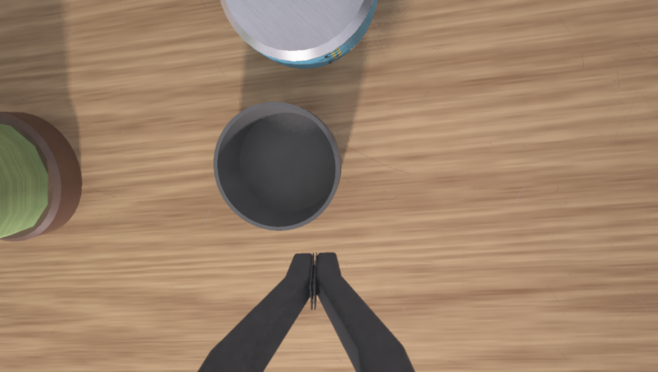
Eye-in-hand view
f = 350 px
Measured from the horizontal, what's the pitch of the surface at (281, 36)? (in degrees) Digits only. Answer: 0
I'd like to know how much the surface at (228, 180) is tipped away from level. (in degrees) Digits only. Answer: 88
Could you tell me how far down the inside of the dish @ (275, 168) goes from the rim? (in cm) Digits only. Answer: 3
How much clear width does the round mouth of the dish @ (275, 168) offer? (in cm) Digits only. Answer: 7
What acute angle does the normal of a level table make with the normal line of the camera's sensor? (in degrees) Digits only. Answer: 12
